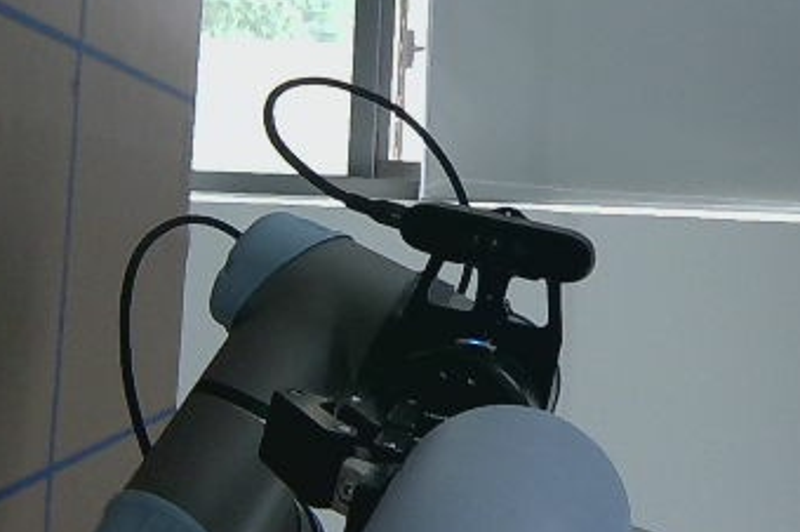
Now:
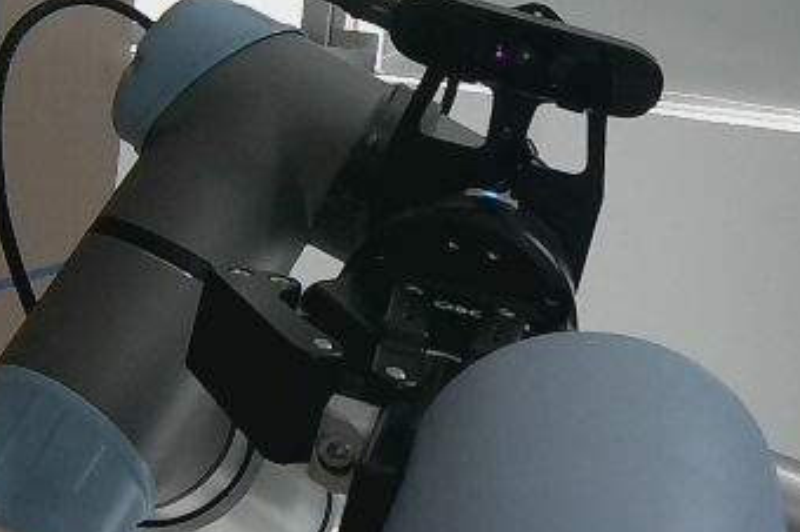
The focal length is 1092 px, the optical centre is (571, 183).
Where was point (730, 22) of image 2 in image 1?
[751, 127]
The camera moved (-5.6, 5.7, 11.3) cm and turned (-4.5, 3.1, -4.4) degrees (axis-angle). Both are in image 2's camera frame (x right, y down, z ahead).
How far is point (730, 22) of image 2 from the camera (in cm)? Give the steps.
Match in image 1: (751, 127)
Lens distortion: small
Without the rotation = (751, 127) rotated by (4.5, -3.1, 4.4) degrees = (699, 53)
Shift in x = 699 - 730 = -31 px
Pixels from centre = 699 - 571 = 128 px
Depth = (focal length * move right - pixels from centre * move ahead) / shift = (1092 * (-5.6) - 128 * 11.3) / (-31) = (-6115.2 - 1446.4) / (-31) = -7561.6 / (-31) = 243.9 cm
